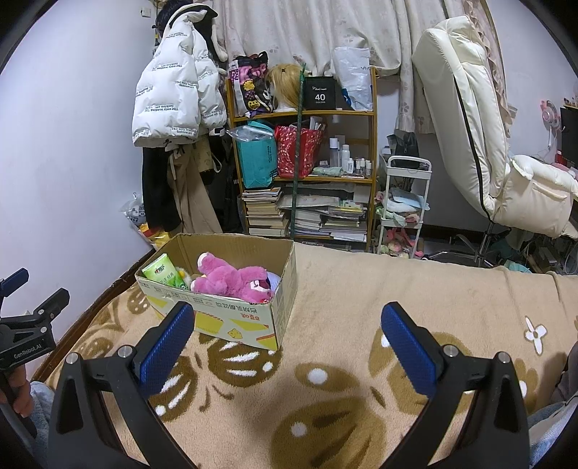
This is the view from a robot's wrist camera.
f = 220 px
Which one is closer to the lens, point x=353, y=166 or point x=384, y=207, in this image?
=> point x=384, y=207
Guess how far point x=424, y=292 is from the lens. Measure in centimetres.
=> around 37.5 cm
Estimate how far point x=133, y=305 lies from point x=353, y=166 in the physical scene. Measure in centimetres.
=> around 106.3 cm
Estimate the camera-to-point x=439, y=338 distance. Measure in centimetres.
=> around 28.2 cm
